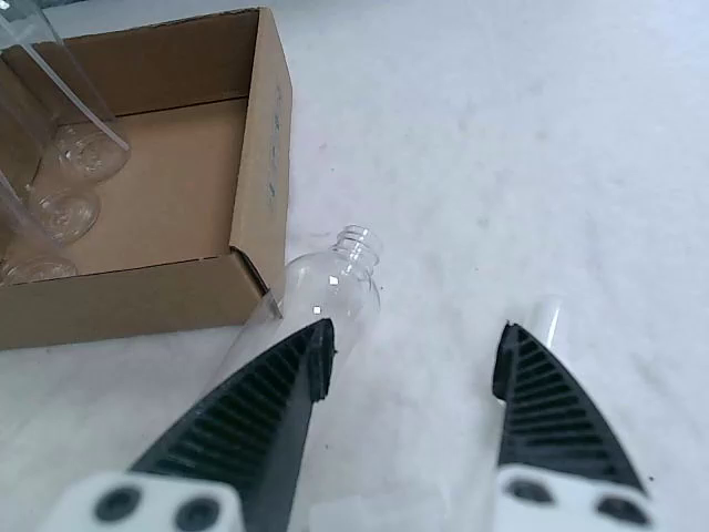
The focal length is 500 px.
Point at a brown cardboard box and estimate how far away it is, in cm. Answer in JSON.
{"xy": [153, 274], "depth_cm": 17.4}
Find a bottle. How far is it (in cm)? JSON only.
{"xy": [328, 283], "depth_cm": 22.0}
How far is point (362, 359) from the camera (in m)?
0.202
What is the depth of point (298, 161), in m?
0.267
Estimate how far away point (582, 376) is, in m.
0.187
